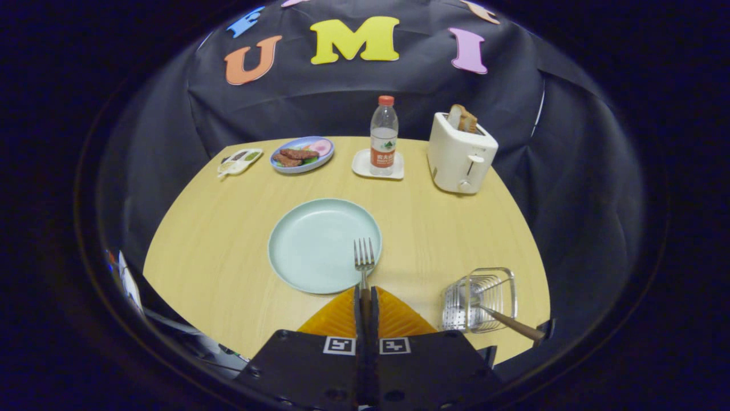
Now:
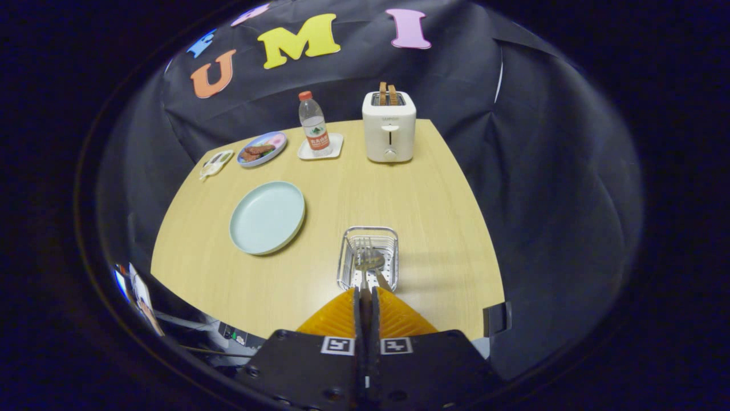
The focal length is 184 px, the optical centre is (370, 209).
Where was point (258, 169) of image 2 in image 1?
[298, 178]
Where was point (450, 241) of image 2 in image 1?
[516, 274]
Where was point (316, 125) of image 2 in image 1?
[389, 138]
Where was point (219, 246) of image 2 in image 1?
[246, 270]
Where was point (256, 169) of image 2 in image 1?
[296, 177]
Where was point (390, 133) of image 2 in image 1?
[472, 164]
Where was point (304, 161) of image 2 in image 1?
[360, 177]
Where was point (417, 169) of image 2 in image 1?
[482, 203]
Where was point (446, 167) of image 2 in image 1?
[505, 202]
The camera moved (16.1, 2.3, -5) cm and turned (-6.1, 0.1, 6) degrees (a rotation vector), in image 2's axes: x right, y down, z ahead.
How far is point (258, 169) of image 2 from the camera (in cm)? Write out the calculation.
Match in image 1: (298, 178)
Lens distortion: too large to triangulate
Depth by eye ~ 51.4 cm
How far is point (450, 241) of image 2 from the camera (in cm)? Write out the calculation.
Match in image 1: (516, 274)
Lens distortion: too large to triangulate
Depth by eye ~ 32.7 cm
